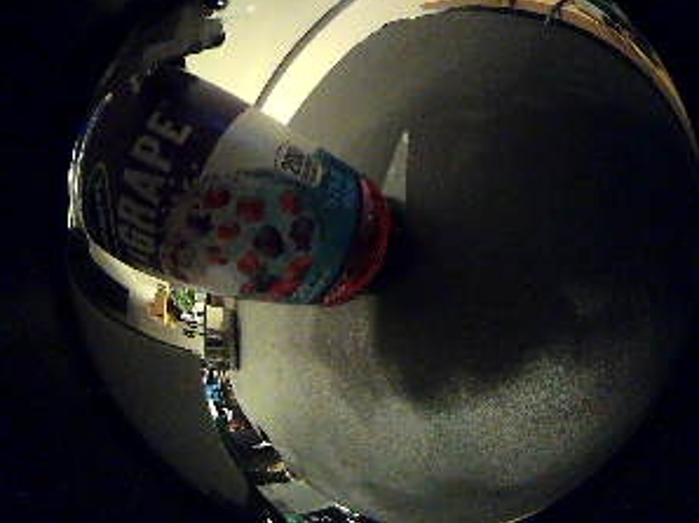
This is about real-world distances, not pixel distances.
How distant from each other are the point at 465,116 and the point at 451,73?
0.050m

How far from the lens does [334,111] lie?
0.638 feet

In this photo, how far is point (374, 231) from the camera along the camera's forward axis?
0.225 ft

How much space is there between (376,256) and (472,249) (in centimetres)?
3.6

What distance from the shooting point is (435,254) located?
0.066 meters

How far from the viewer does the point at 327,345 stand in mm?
111

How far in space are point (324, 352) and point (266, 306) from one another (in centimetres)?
12.9

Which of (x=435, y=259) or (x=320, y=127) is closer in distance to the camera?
(x=435, y=259)

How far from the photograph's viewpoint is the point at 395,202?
8.6cm

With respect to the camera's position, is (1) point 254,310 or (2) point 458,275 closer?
(2) point 458,275

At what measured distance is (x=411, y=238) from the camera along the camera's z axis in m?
0.076

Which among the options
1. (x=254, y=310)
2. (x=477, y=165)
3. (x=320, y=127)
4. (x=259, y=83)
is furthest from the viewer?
(x=259, y=83)

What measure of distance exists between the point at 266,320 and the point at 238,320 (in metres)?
0.206

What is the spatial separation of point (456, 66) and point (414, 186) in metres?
0.099

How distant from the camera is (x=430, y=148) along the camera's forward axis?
0.237 ft

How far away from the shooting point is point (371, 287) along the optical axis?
0.089 metres

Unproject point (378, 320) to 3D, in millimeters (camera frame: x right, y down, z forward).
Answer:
(13, 28, 83)

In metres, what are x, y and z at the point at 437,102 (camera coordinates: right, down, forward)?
(0.049, -0.092, 0.071)

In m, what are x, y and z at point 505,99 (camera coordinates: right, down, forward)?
(0.070, -0.072, 0.040)

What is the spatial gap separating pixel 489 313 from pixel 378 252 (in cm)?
4.6

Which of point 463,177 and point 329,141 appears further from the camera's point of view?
point 329,141

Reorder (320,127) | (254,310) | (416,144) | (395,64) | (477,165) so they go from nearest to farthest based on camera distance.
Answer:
(477,165) → (416,144) → (395,64) → (320,127) → (254,310)

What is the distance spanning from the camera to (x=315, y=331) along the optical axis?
12.3cm
